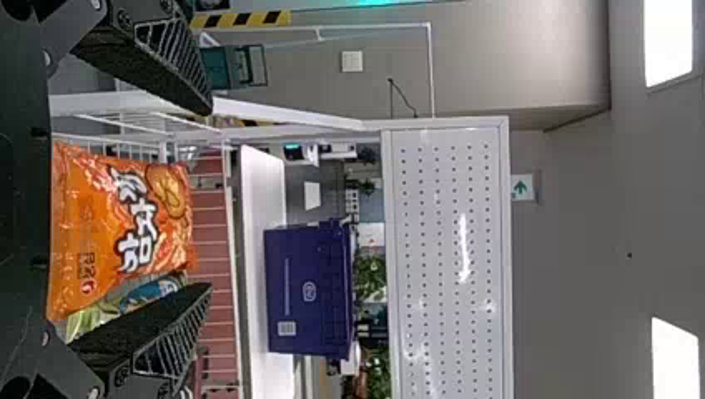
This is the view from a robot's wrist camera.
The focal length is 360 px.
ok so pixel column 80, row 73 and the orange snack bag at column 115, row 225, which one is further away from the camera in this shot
pixel column 80, row 73
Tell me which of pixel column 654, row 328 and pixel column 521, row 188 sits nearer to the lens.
pixel column 654, row 328
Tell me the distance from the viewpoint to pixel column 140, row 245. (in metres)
roughly 0.35 m
